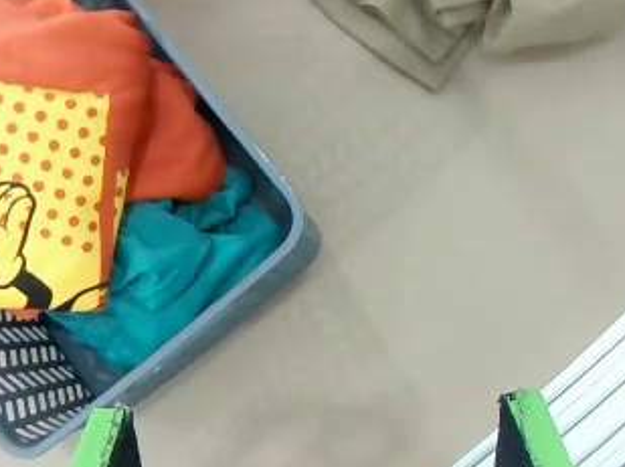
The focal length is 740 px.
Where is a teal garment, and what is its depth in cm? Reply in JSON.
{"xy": [181, 251], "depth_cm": 44.4}
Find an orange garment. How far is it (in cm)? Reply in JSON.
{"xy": [45, 120], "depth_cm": 38.9}
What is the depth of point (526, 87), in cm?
47.7
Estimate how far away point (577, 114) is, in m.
0.467
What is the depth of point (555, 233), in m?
0.459
